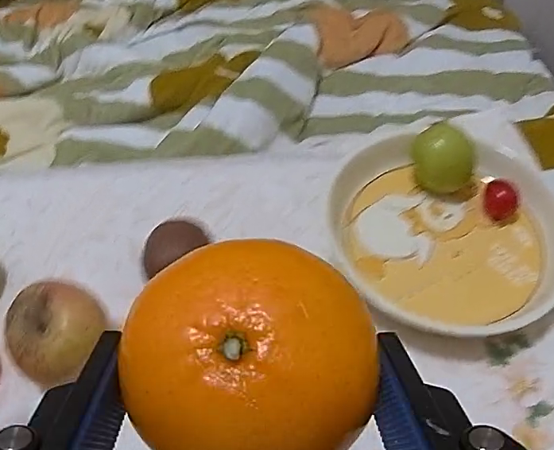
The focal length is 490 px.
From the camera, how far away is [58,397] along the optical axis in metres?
0.085

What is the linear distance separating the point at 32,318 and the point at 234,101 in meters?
0.499

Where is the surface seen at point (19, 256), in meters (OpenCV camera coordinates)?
(-0.221, 0.028, 0.380)

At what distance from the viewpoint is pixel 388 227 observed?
0.376m

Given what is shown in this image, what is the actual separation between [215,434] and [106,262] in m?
0.312

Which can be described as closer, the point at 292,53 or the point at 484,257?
the point at 484,257

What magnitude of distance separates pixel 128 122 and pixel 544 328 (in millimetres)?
713

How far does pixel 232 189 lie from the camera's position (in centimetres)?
41.9

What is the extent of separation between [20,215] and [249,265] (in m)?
0.387

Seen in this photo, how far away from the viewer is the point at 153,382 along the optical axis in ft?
0.301

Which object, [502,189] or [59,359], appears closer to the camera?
[59,359]

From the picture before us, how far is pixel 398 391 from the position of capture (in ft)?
0.297

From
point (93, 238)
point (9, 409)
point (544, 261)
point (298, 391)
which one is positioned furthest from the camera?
point (93, 238)

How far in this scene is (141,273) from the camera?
364 mm

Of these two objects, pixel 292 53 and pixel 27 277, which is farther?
pixel 292 53

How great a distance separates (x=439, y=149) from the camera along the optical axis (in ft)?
1.213

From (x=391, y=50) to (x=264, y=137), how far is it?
39.5 centimetres

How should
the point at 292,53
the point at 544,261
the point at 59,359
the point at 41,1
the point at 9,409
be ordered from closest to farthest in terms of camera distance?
the point at 59,359
the point at 9,409
the point at 544,261
the point at 292,53
the point at 41,1

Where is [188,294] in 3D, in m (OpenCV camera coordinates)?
(-0.018, 0.014, 0.099)

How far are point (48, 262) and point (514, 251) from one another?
1.236 feet

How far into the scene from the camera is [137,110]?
80.0 centimetres

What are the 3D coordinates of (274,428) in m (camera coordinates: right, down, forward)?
(0.000, 0.038, 0.086)

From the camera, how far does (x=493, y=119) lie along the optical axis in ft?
1.500
